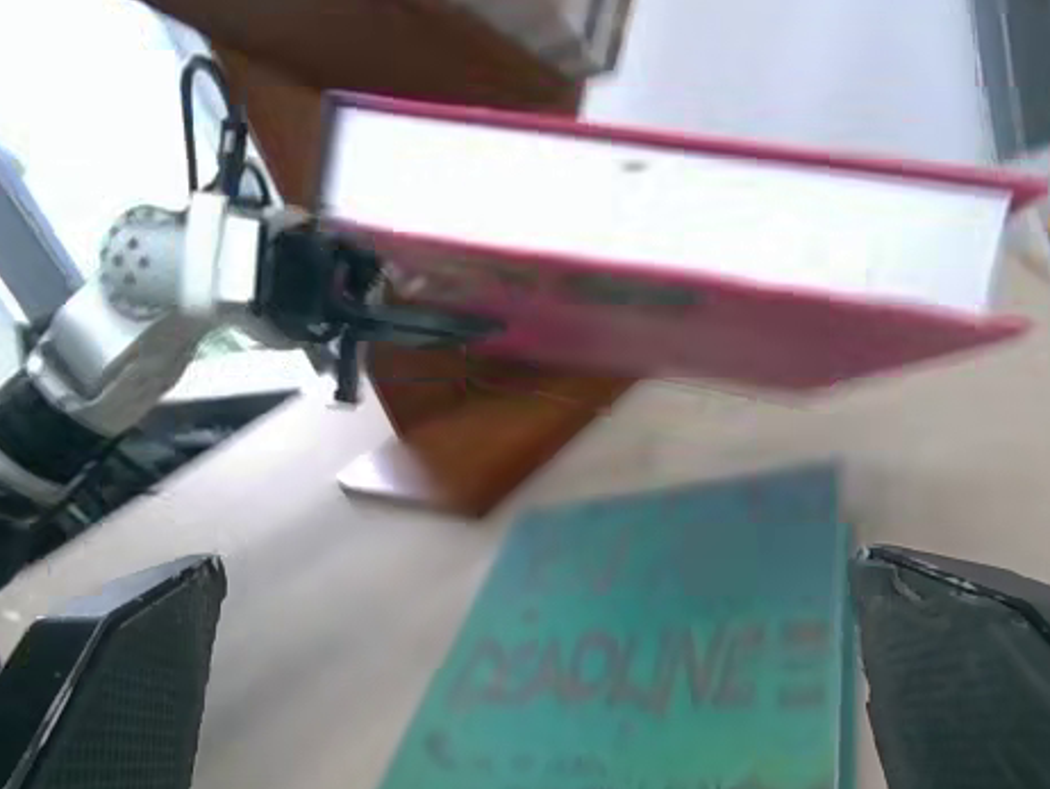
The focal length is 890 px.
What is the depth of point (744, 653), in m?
0.308
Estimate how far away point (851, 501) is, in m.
0.394
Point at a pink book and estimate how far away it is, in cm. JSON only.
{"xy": [639, 253], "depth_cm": 26.9}
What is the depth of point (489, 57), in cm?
50.7
